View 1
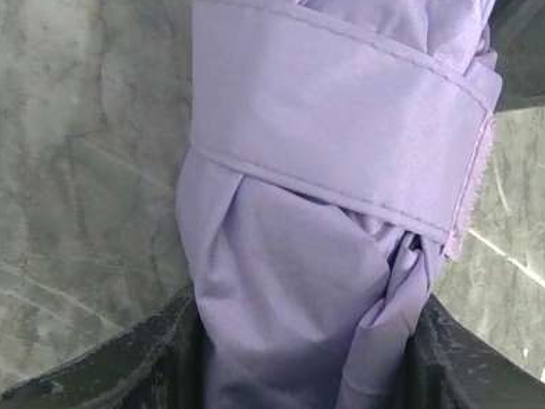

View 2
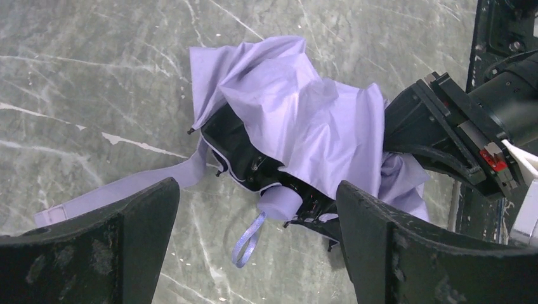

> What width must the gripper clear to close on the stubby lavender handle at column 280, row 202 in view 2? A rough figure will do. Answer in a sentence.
The width of the stubby lavender handle at column 280, row 202 in view 2 is 34 millimeters.
